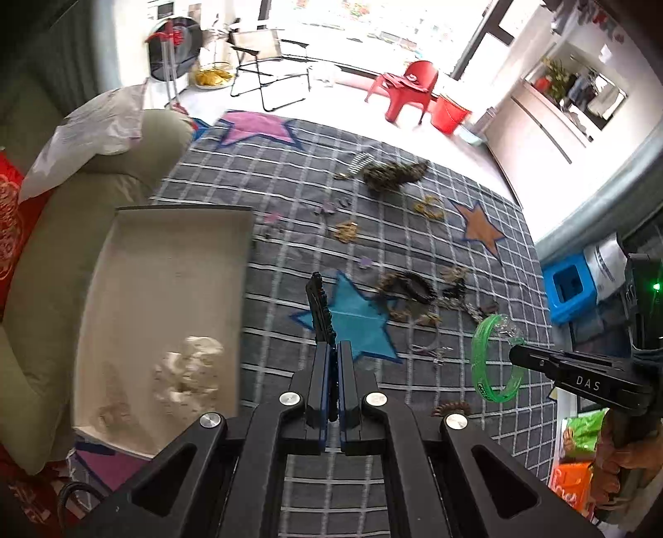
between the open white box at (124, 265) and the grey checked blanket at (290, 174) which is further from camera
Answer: the grey checked blanket
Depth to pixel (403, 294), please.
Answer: 33.0 centimetres
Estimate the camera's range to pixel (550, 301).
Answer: 107.5 centimetres
